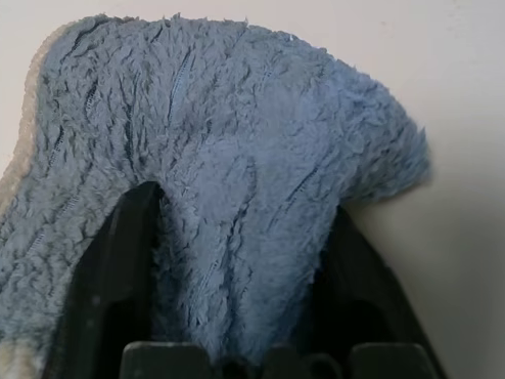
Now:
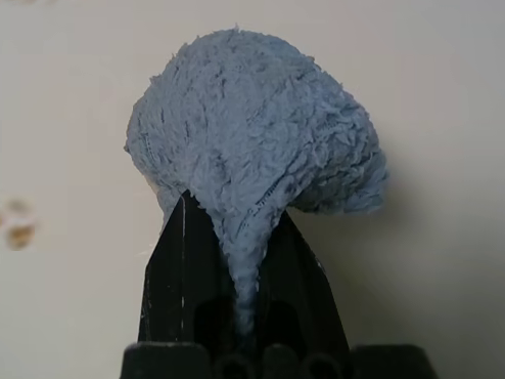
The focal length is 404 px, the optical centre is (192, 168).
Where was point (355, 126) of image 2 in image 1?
moved
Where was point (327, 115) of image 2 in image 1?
moved
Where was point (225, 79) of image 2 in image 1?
moved
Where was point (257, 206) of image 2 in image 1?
moved
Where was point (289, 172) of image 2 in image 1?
moved
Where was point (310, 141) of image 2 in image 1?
moved
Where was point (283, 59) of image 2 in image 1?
moved
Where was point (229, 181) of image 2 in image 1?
moved
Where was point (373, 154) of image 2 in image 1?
on the gripper
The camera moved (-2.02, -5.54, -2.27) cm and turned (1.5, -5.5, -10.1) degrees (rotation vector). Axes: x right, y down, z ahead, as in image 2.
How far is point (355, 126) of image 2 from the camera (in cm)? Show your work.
In image 1: it moved, so can't triangulate
Depth ~ 9.4 cm
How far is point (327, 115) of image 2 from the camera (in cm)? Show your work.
In image 1: it moved, so can't triangulate
Depth ~ 9.2 cm
